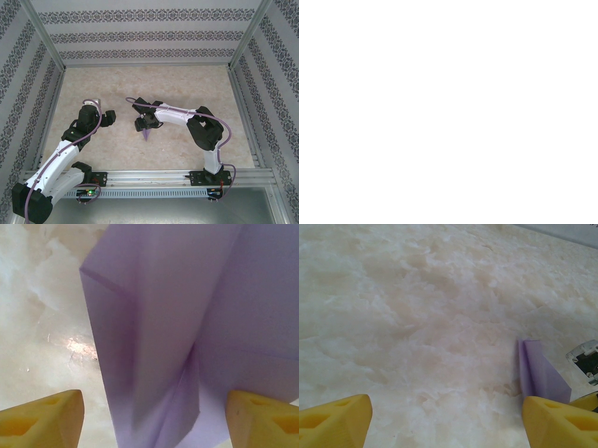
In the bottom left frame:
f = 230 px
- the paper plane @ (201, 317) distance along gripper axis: 2.3 cm
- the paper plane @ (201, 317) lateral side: Right
